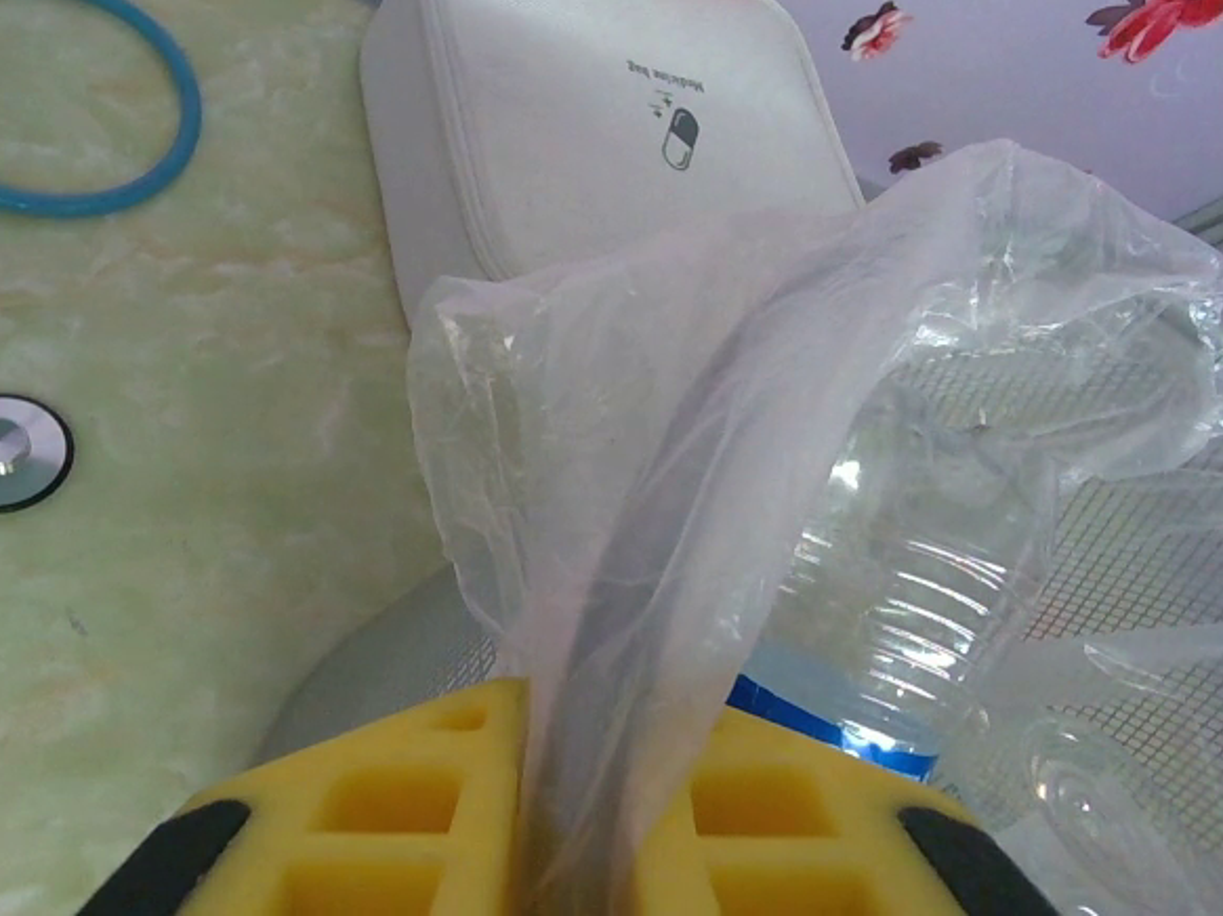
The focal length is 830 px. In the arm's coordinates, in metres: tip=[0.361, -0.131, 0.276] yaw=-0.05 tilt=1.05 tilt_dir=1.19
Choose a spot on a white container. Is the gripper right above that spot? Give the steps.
White container: at (574, 95)
Going straight down, the gripper lands at: (568, 669)
Offset right in the image ≈ 0.091 m
Offset up in the image ≈ 0.286 m
Image right, in the arm's axes = (cos(yaw), sin(yaw)) = (cos(-0.05), sin(-0.05)) = (0.999, -0.050)
Image up, in the arm's axes = (-sin(yaw), cos(yaw)) = (0.050, 0.999)
Move = offset right * image right + offset up * image up = 0.091 * (0.999, -0.050) + 0.286 * (0.050, 0.999) = (0.105, 0.281) m
Target = tip + move = (0.361, -0.131) + (0.105, 0.281) = (0.466, 0.150) m
Distance to move = sqrt(0.105^2 + 0.281^2) = 0.300 m
Lined up (within 0.02 m)? 0.300 >= 0.02, so no
